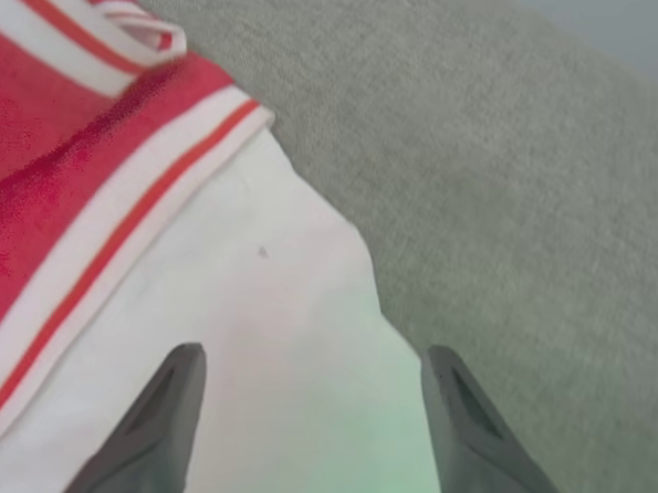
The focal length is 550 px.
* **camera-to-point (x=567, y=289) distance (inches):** 7.0
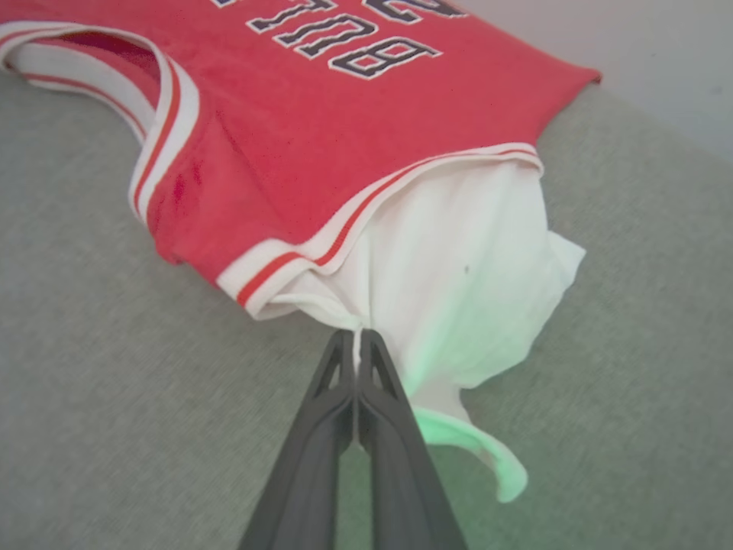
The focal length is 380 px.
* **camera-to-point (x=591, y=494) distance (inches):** 6.1
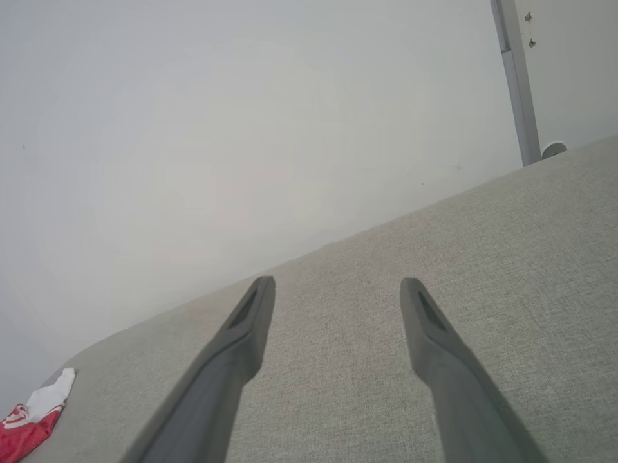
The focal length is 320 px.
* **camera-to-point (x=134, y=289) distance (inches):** 27.9
